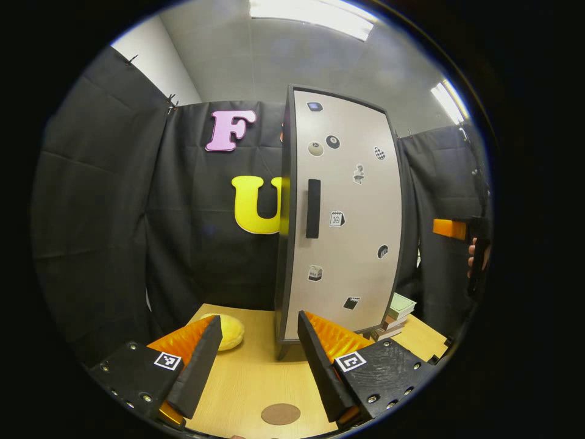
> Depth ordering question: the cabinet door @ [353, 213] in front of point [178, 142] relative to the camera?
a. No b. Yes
b. Yes
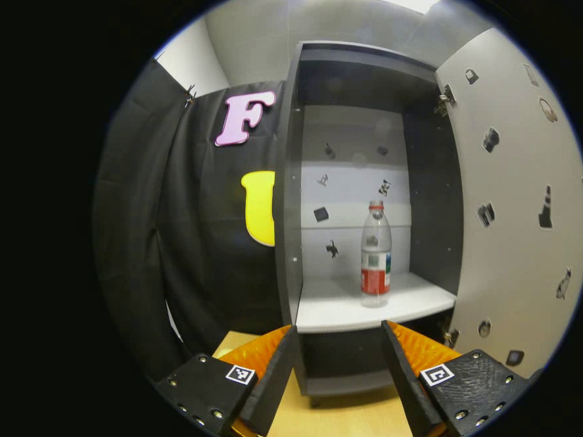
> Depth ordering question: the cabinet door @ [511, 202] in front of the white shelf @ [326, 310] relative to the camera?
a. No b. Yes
b. Yes
